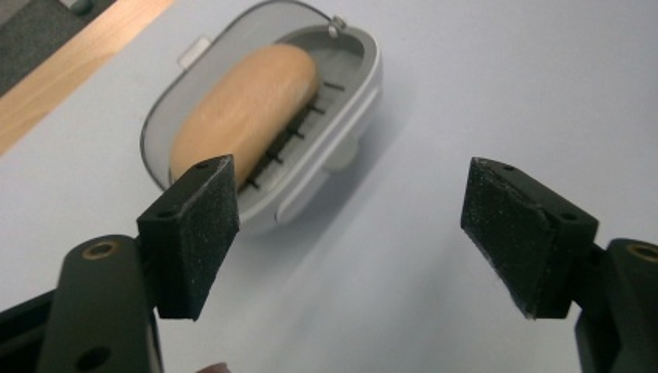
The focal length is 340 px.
At which pixel can you see the oval grey container, and how far away, in cm? If it isn't there, say 'NOT_FOUND'. (342,125), 16.6 centimetres
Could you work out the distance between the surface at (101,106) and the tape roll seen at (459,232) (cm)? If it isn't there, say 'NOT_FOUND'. NOT_FOUND
the surface at (384,196) vs the tan bread roll seen at (244,109), which is further away
If it isn't there, say 'NOT_FOUND'. surface at (384,196)
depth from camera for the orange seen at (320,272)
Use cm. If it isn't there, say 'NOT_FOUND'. NOT_FOUND
